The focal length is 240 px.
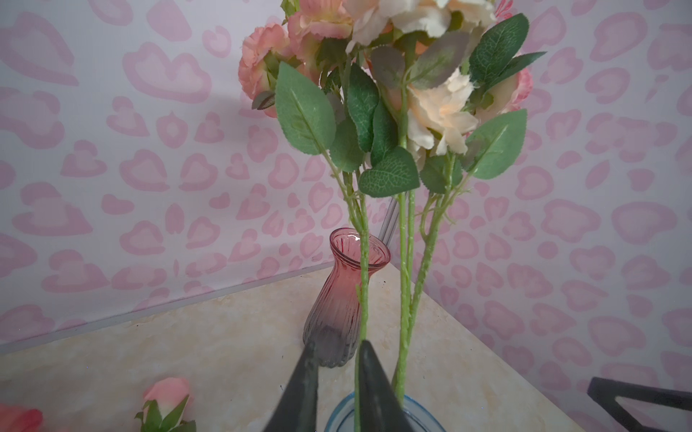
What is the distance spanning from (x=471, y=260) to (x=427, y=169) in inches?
22.24

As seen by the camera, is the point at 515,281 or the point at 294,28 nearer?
the point at 294,28

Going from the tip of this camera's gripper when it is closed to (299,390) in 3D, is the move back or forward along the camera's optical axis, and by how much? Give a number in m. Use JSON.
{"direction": "back", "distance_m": 0.026}

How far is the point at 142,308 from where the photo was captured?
45.1 centimetres

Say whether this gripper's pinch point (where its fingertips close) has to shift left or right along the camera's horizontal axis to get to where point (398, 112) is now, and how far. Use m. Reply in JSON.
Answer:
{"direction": "right", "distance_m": 0.036}

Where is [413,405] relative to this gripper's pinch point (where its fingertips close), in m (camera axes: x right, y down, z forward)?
(0.059, 0.085, 0.090)

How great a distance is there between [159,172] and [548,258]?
0.772 metres

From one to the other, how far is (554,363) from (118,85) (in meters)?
0.918

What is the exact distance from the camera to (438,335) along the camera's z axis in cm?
56.1

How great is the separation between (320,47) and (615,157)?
58.8cm

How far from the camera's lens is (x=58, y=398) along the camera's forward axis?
0.997 ft

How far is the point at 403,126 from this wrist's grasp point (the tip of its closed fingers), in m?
0.114

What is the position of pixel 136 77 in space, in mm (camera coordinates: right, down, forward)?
(-266, -172, 321)

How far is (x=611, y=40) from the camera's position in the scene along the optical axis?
438 mm

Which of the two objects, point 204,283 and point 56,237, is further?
point 204,283

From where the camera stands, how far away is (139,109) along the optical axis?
33.6 cm

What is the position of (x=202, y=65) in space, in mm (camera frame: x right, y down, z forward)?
(-200, -209, 358)

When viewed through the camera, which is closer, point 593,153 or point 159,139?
point 159,139

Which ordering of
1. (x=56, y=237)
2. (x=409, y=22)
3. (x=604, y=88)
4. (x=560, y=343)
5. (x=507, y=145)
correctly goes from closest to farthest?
(x=409, y=22)
(x=507, y=145)
(x=56, y=237)
(x=604, y=88)
(x=560, y=343)

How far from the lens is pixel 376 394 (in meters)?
0.067

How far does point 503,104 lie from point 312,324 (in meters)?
0.386

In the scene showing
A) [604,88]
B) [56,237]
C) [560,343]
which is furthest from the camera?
[560,343]

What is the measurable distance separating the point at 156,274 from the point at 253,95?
1.259 feet

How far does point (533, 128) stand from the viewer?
530mm

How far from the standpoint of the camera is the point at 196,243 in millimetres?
463

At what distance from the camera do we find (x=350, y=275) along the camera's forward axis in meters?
0.364

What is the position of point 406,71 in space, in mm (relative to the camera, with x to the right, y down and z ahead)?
(35, -69, 123)
